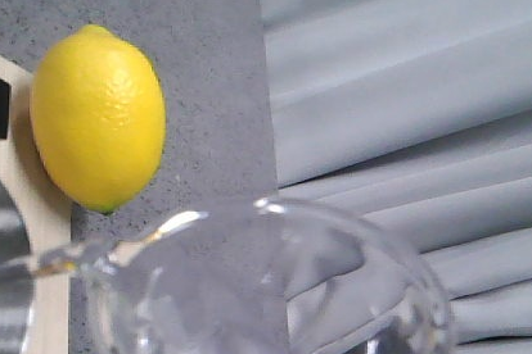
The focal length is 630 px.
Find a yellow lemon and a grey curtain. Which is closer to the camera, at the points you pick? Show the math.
Yellow lemon: at (98, 117), depth ≈ 28.0 cm
Grey curtain: at (495, 105), depth ≈ 59.0 cm
Depths: 28.0 < 59.0
Closer to the camera: yellow lemon
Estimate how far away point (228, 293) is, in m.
0.110
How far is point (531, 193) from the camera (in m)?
0.535
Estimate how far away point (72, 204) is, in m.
0.361
